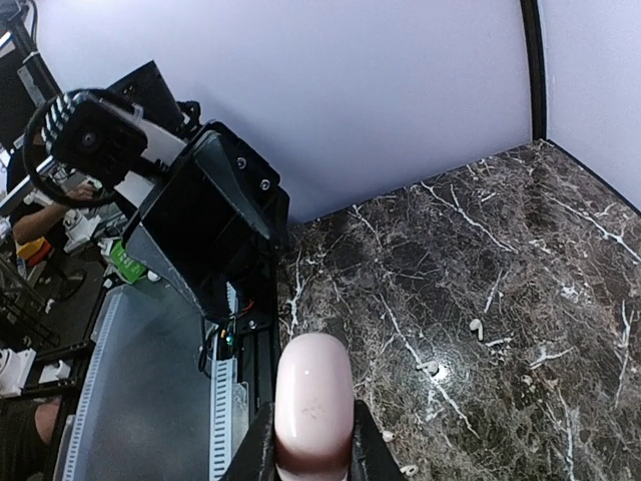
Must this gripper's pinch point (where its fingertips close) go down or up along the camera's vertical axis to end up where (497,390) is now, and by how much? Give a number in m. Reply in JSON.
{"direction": "down", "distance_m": 0.138}

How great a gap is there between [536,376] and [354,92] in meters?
0.590

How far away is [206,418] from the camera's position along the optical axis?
0.480 metres

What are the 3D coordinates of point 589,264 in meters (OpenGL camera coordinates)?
(0.446, -0.036, -0.425)

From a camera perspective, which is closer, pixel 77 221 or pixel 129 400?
pixel 129 400

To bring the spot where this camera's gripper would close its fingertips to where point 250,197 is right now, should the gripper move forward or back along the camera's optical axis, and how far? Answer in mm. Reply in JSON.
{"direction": "forward", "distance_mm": 68}

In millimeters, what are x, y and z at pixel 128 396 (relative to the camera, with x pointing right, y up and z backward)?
(-356, -302, -558)

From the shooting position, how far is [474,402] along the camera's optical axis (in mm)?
368

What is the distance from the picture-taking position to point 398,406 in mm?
405

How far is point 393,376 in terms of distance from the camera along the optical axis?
43.9 cm

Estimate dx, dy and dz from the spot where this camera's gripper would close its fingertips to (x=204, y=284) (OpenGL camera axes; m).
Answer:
(-0.063, 0.027, -0.102)

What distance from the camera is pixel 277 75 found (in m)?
0.605

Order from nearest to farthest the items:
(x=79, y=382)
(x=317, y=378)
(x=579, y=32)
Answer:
1. (x=317, y=378)
2. (x=579, y=32)
3. (x=79, y=382)

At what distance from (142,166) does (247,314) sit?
0.470 meters

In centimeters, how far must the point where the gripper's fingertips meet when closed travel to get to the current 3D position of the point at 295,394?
2.3

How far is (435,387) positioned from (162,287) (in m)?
0.651

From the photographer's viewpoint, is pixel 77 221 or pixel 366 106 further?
pixel 77 221

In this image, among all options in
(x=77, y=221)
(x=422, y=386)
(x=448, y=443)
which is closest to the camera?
(x=448, y=443)

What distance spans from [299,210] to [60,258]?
356.2 centimetres

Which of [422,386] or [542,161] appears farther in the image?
[542,161]

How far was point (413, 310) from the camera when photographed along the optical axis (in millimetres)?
506

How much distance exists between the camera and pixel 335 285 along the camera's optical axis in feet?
1.974

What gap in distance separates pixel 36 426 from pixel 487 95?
1.342 m

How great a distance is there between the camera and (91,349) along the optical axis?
2.275 ft

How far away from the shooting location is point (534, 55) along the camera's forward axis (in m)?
0.591

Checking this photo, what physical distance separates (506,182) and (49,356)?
1193 mm

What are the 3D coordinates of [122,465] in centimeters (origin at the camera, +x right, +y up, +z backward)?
(-32.7, -38.9, -44.6)
